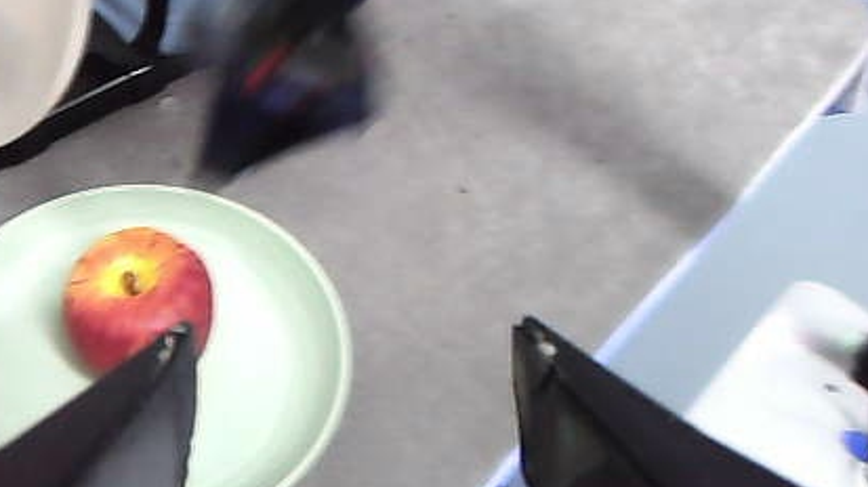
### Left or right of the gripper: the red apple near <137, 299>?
Left

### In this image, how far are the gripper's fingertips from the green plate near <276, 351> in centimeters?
37.3 cm

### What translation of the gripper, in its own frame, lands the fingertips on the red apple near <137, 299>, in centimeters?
10.1 cm left, 14.3 cm down, 27.6 cm forward

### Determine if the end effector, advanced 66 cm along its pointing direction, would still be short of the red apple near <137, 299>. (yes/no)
No

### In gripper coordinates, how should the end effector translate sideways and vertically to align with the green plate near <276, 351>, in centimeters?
4.1 cm left, 19.5 cm down

